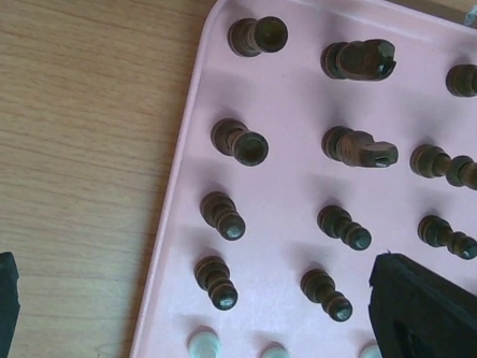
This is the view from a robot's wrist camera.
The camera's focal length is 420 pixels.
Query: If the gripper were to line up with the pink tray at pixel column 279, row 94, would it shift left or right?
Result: Confirmed: right.
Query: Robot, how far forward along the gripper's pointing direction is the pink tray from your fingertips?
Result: Looks like 0.11 metres.
